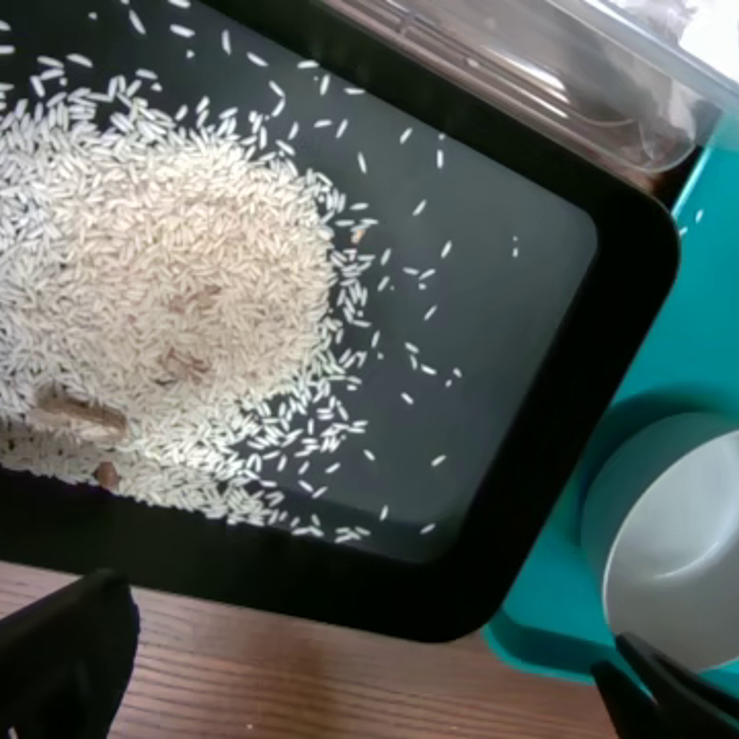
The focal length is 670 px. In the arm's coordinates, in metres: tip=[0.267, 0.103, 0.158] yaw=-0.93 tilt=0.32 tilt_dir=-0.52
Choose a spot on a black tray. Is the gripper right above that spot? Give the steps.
Black tray: at (540, 321)
Spot straight below the gripper: (324, 321)
Error right in the picture ≈ 0.088 m
Error up in the picture ≈ -0.006 m
Picture right, in the arm's axes = (cos(yaw), sin(yaw)) = (cos(-0.93), sin(-0.93)) = (0.598, -0.802)
Picture up, in the arm's axes = (-sin(yaw), cos(yaw)) = (0.802, 0.598)
Move = error right · picture right + error up · picture up = 0.088 · (0.598, -0.802) + (-0.006) · (0.802, 0.598) = (0.048, -0.074) m
Target = tip + move = (0.267, 0.103) + (0.048, -0.074) = (0.315, 0.029) m
Distance to move = √(0.048² + (-0.074)²) = 0.088 m
Lined up (within 0.02 m)? 0.088 ≥ 0.02, so no
